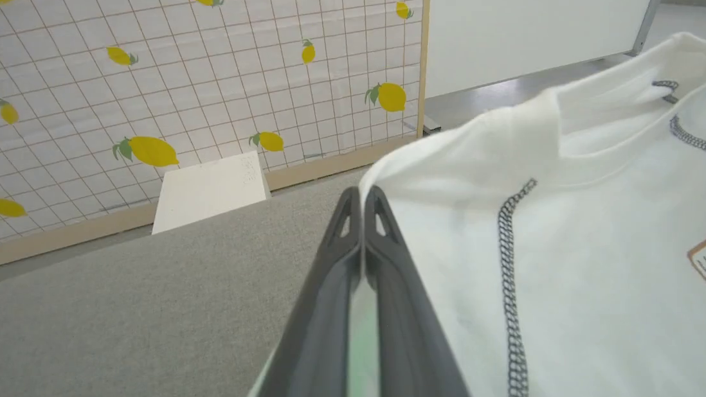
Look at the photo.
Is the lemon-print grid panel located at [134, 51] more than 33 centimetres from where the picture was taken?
Yes
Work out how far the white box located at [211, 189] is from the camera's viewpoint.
68.3 centimetres
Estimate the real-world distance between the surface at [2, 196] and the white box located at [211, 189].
45.1 centimetres
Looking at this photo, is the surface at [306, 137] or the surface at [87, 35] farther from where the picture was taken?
The surface at [306, 137]
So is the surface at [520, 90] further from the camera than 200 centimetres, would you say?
No
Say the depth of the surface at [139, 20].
53.6 centimetres
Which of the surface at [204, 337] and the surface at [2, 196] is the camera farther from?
The surface at [2, 196]
